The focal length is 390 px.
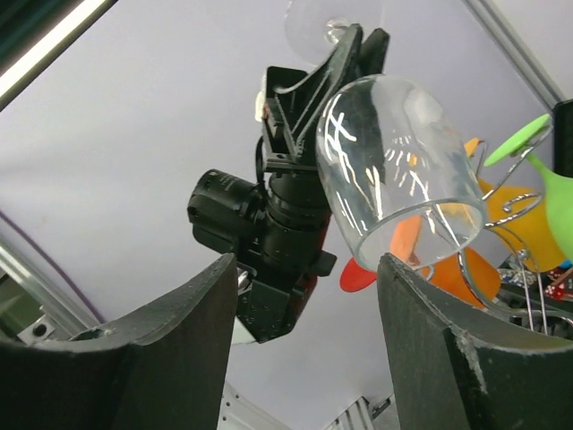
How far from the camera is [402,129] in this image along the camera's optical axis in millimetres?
172

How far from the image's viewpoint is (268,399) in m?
0.828

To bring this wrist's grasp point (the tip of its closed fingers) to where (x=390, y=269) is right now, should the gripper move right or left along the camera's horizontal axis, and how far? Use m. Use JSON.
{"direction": "right", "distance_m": 0.026}

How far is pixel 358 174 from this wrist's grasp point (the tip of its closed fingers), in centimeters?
4.9

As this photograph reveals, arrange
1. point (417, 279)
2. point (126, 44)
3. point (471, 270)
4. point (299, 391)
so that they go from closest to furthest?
point (417, 279) → point (471, 270) → point (126, 44) → point (299, 391)

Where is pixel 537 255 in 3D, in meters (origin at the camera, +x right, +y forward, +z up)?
(0.292, 0.429, -0.047)

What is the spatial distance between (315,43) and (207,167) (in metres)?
0.543

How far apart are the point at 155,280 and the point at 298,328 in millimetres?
310

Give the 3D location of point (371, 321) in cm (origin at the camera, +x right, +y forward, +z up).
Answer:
(18.3, 82.0, -22.8)

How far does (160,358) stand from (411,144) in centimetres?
13.5

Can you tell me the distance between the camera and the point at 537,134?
1.151 ft

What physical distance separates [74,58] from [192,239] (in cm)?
40.9

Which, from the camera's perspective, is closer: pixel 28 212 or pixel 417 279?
pixel 417 279

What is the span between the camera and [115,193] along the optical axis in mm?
785

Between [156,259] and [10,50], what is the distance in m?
2.319

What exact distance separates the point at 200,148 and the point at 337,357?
524 mm

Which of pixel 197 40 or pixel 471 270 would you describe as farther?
pixel 197 40

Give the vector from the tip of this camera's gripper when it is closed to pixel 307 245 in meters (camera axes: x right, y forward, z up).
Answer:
(0.010, 0.181, -0.008)

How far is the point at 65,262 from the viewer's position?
0.798 metres

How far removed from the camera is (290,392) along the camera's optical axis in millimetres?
830

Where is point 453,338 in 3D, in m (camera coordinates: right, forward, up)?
(0.031, 0.069, -0.023)

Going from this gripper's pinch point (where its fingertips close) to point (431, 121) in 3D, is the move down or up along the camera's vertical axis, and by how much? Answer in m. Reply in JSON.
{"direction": "up", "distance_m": 0.061}

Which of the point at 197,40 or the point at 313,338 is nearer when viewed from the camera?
the point at 197,40

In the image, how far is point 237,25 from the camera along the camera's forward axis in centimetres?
75.7

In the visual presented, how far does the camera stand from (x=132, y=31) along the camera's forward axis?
2.477 ft

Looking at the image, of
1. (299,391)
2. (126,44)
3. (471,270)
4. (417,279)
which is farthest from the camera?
(299,391)

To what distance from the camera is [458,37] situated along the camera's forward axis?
76.4 centimetres
